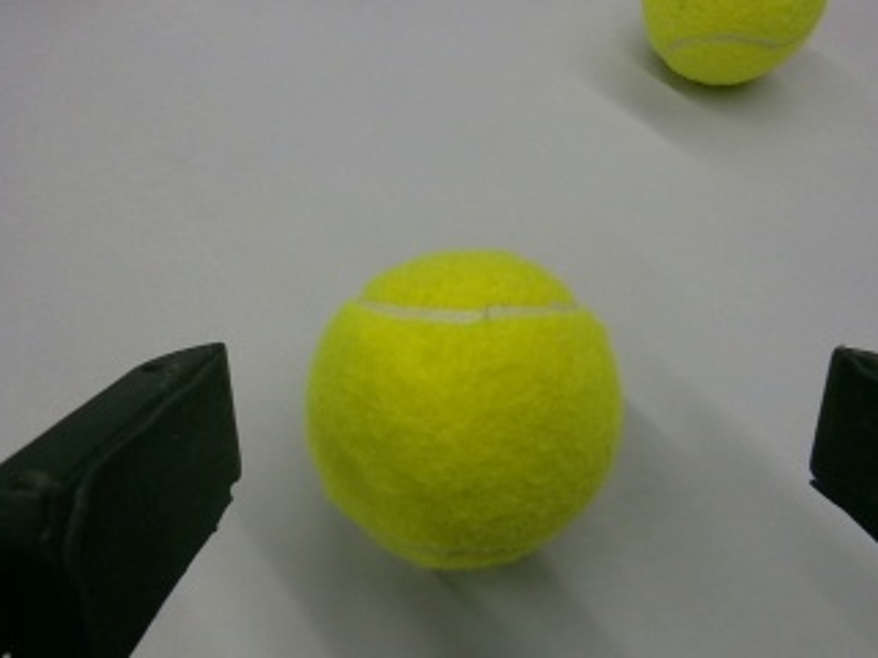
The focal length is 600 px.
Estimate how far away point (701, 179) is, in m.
0.217
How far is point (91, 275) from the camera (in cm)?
18.2
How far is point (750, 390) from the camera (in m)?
0.171
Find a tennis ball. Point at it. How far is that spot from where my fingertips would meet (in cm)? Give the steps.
Where the fingertips would meet: pixel (520, 363), depth ~ 11.2 cm
Tennis ball: pixel (465, 401), depth ~ 9.7 cm
Ahead = object depth - fingertip depth = 9.7 - 11.2 = -1.5 cm
Right of the fingertips ~ -1.0 cm
Down from the fingertips ~ 0.5 cm
Total distance = sqrt(ahead**2 + right**2 + down**2) = sqrt((-1.5)**2 + (-1.0)**2 + 0.5**2) = 1.9 cm
